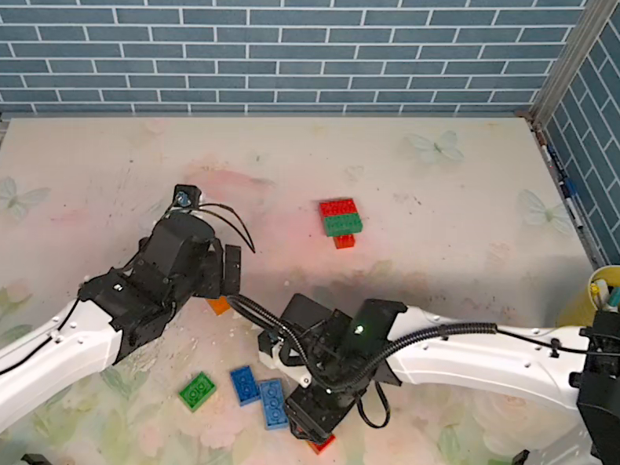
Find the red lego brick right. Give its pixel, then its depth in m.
(340, 208), 1.039 m
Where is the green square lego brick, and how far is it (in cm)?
(195, 393), 85.2 cm
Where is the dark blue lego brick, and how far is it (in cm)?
(246, 386), 85.6 cm
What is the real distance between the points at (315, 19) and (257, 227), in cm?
40.3
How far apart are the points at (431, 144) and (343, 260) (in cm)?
35.4
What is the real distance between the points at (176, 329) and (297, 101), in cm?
56.4
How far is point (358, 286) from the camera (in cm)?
98.1
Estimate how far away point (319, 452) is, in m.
0.811
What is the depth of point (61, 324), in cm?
53.8
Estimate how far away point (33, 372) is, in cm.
49.4
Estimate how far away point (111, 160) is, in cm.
116.5
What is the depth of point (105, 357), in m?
0.560
